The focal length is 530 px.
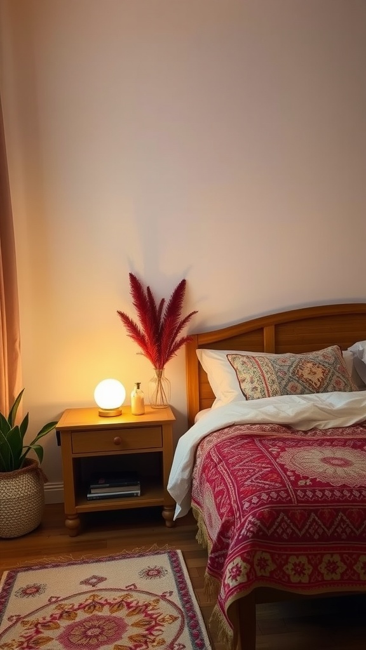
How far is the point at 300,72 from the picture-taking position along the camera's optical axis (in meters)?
3.14

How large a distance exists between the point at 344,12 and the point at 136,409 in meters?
2.64

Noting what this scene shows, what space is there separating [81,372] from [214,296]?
895 millimetres

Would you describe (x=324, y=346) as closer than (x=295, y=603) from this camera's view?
No

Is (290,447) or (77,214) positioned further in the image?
(77,214)

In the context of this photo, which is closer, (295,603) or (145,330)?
(295,603)

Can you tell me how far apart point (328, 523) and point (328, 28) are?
9.41 feet

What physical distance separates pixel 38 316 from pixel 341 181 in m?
1.99

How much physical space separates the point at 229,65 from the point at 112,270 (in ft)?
4.53

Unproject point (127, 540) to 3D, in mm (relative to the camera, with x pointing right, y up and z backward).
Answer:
(-269, -1046, -2545)

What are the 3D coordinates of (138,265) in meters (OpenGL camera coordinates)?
(-0.26, 0.35, -3.04)

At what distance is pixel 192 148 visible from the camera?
3059mm

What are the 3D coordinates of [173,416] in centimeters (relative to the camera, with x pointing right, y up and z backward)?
(-5, -48, -279)

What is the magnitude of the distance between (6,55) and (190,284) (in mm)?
1610

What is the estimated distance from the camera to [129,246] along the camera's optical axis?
303 centimetres

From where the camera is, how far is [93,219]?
2992 mm

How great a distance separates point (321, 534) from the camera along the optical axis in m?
1.58

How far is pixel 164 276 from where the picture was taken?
307cm

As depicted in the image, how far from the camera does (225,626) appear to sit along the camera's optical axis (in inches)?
61.4

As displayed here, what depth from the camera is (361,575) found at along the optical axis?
1579 millimetres

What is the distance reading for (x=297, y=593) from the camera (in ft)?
5.14
